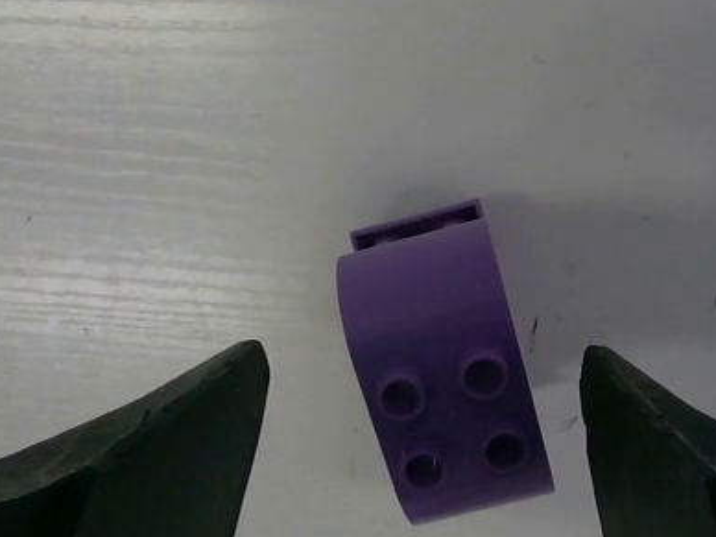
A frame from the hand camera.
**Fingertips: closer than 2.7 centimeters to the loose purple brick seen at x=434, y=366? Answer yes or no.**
yes

